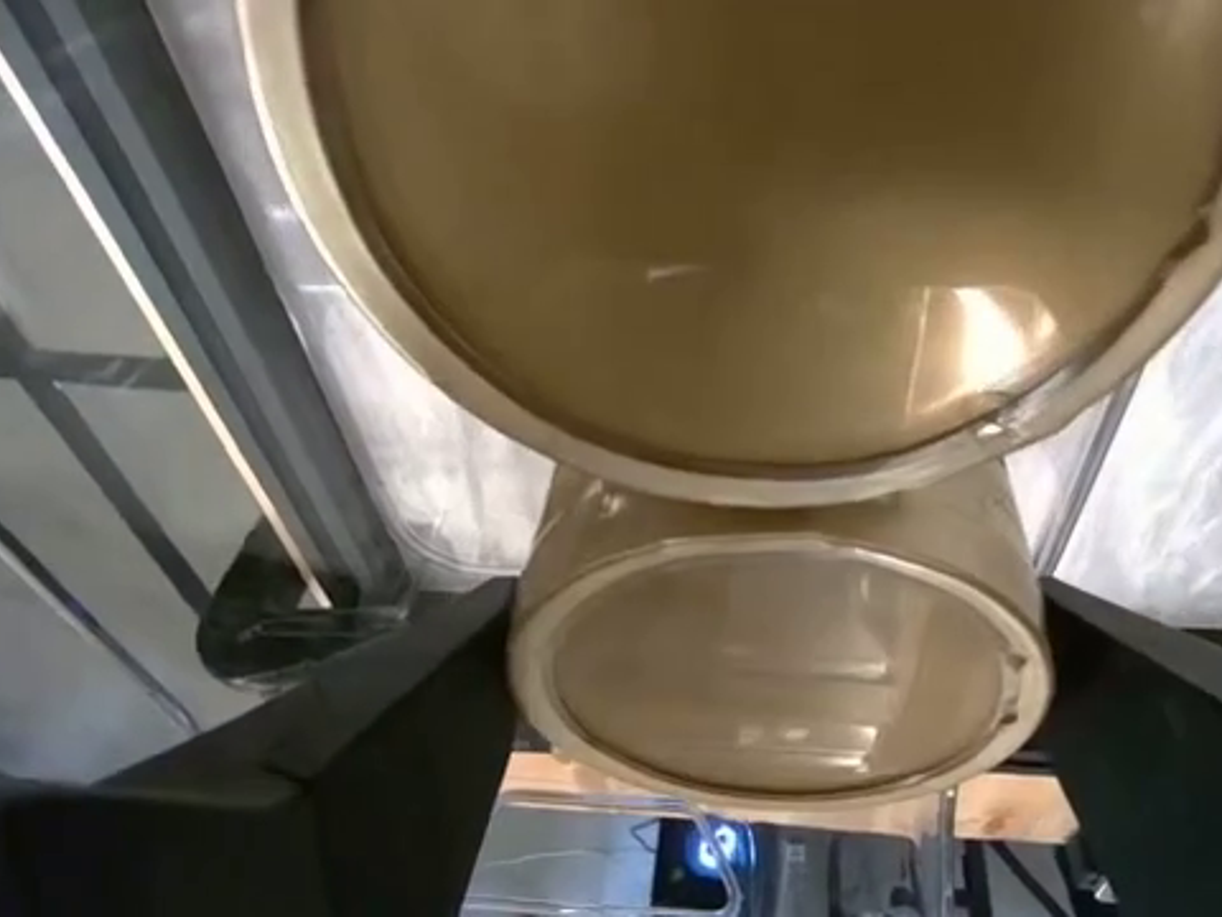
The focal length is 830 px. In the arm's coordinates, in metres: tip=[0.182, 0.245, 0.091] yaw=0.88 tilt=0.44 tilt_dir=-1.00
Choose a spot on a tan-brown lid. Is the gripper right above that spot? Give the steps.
Tan-brown lid: at (739, 233)
Where the gripper would land: (776, 611)
Error right in the image ≈ -0.006 m
Error up in the image ≈ 0.057 m
Image right, in the arm's axes = (cos(yaw), sin(yaw)) = (cos(0.88), sin(0.88)) = (0.637, 0.771)
Image up, in the arm's axes = (-sin(yaw), cos(yaw)) = (-0.771, 0.637)
Move = error right × image right + error up × image up = -0.006 × (0.637, 0.771) + 0.057 × (-0.771, 0.637) = (-0.048, 0.032) m
New position = tip + move = (0.182, 0.245) + (-0.048, 0.032) = (0.134, 0.277) m
Distance to move = √((-0.048)² + 0.032²) = 0.058 m
Lined up (within 0.02 m)? 0.058 ≥ 0.02, so no
